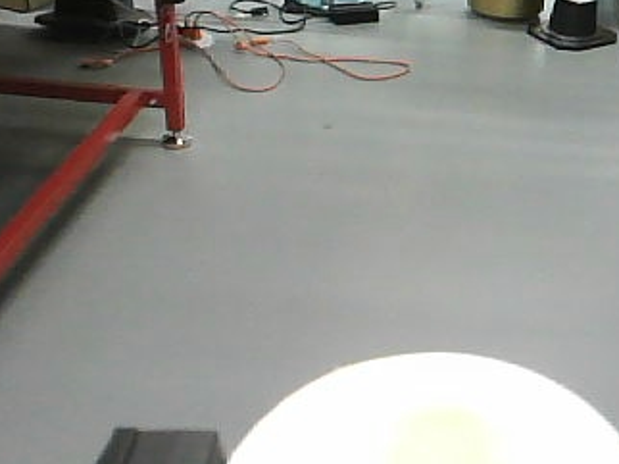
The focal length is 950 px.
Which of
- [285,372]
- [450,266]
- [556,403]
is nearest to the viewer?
[556,403]

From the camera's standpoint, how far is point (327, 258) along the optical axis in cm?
208.1

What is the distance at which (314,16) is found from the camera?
330.0 centimetres

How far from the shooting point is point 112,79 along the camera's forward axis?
9.309ft

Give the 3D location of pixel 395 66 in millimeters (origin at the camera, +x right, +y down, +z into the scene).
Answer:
(265, -515, 2956)

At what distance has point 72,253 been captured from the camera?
2137 millimetres

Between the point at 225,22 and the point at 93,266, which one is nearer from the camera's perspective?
the point at 93,266

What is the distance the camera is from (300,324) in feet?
6.200

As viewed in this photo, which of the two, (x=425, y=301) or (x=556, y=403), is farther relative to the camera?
(x=425, y=301)

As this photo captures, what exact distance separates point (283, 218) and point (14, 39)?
4.371 ft

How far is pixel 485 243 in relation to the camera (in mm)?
2115

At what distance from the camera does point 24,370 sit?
5.946ft

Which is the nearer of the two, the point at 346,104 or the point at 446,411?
the point at 446,411

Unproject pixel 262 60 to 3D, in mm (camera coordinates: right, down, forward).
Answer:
(-143, -532, 3006)

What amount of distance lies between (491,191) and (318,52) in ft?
3.176

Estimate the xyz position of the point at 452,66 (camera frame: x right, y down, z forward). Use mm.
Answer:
(446, -519, 2952)

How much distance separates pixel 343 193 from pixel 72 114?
2.677ft

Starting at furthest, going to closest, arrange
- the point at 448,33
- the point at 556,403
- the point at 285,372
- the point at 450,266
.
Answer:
the point at 448,33
the point at 450,266
the point at 285,372
the point at 556,403

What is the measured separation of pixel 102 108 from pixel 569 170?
4.173 ft

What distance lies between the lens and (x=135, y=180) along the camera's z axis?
94.12 inches

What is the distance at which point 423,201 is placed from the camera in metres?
2.281

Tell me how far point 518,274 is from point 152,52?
1.496 meters

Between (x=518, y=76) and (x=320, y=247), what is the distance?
1116mm
